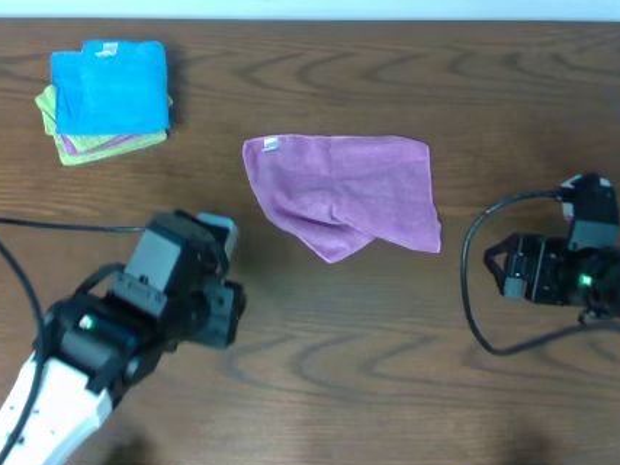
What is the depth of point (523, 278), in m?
0.66
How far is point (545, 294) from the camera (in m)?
0.65
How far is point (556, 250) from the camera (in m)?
0.64
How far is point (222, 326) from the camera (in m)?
0.66
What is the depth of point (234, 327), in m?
0.68
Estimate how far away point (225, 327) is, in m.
0.65
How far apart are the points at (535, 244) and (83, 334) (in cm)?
43.7
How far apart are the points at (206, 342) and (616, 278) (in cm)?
38.3
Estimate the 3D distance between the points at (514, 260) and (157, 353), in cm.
36.1
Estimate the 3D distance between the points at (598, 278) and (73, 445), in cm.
46.7
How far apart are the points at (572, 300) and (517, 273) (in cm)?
5.6
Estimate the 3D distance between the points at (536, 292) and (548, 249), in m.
0.04
